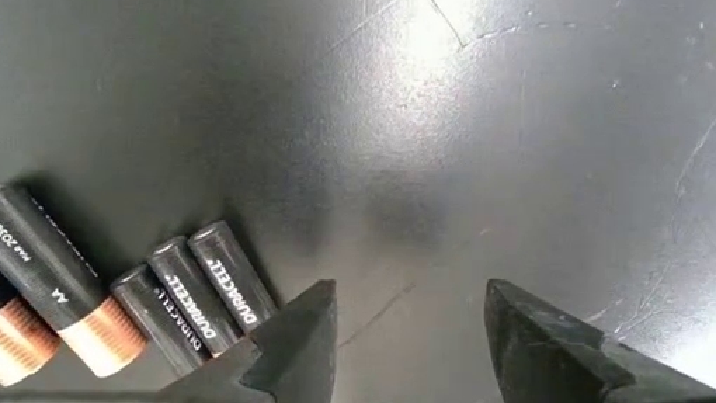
The off-center distance of the dark battery located at (223,261) from the gripper centerline is 46 mm left.
Centering the tool tip on the Duracell battery located at (2,219) calls for a sideways translation of 89 mm left.
Ignoring sideways offset, the dark battery located at (223,261) is ahead of the fingertips along the tool axis by 7 mm.
